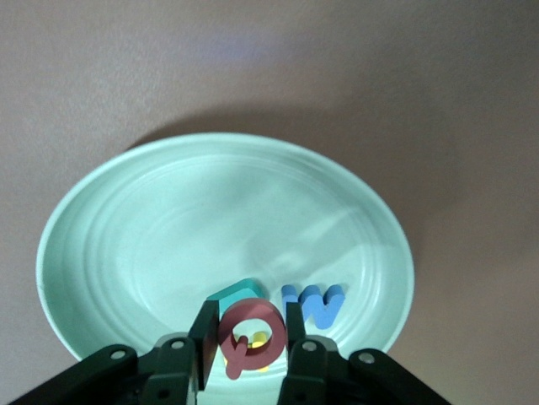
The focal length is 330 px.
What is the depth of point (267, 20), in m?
0.137
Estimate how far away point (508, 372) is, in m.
0.258
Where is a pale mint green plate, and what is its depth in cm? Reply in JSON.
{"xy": [188, 215], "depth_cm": 17.6}
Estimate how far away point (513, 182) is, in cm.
17.9
